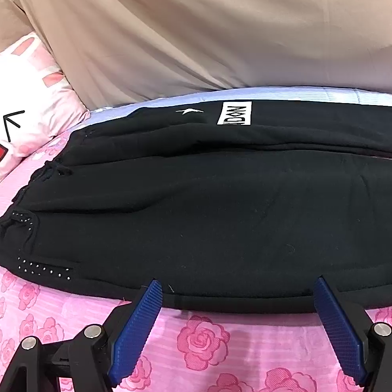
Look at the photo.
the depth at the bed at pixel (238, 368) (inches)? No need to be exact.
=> 5 in
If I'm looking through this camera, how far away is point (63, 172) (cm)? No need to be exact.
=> 32 cm
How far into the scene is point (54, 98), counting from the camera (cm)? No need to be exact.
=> 53 cm
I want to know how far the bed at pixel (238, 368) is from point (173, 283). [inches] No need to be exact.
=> 3 in
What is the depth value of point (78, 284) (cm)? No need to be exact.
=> 19 cm
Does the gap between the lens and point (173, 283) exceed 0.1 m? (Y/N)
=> Y
